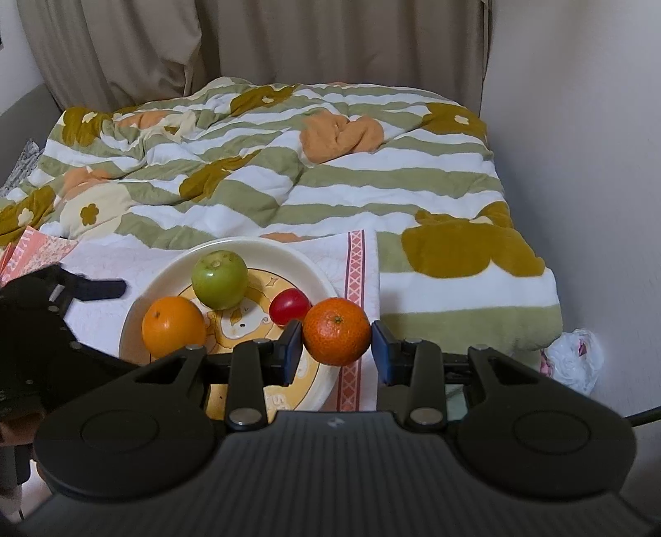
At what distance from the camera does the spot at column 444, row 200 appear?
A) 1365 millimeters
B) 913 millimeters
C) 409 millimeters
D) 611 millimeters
D

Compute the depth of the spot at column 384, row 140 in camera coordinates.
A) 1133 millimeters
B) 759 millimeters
B

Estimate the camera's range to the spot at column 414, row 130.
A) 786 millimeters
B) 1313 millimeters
A

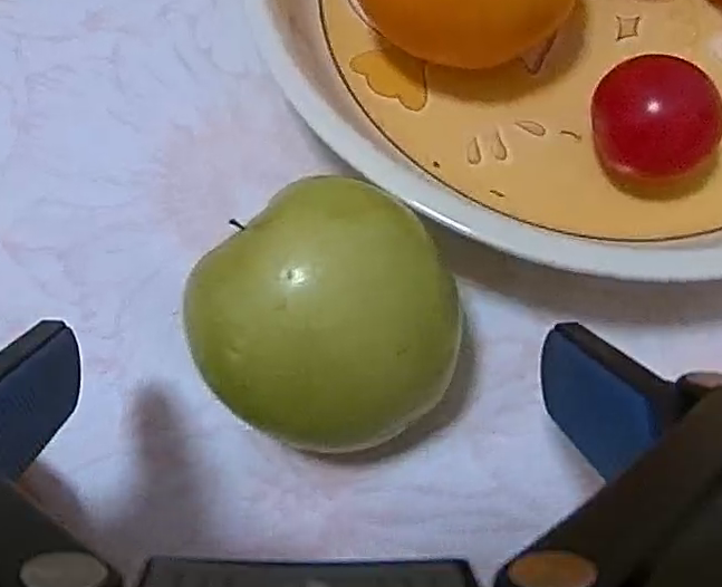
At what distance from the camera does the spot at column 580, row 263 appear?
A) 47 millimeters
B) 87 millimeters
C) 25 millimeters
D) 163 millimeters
D

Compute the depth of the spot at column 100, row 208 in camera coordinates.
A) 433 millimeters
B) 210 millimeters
B

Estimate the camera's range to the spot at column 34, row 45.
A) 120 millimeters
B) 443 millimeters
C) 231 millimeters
C

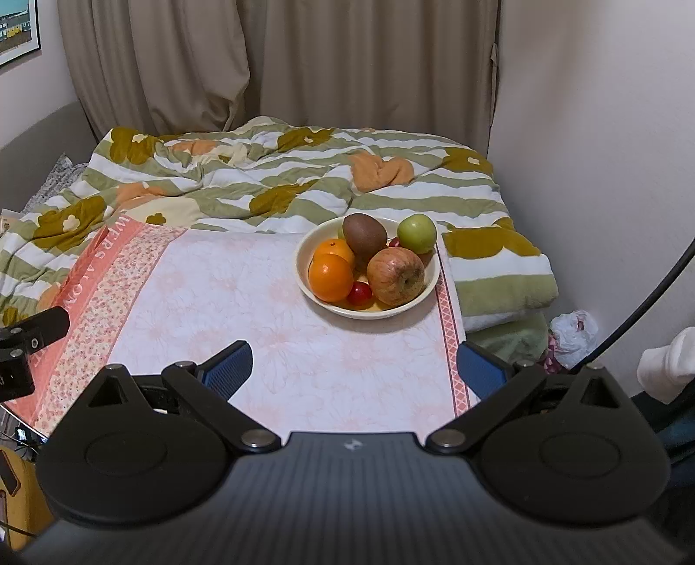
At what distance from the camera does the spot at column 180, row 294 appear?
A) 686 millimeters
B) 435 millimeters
B

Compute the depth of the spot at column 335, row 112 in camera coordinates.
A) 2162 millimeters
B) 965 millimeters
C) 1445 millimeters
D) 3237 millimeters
C

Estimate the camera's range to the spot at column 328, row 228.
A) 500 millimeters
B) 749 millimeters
A

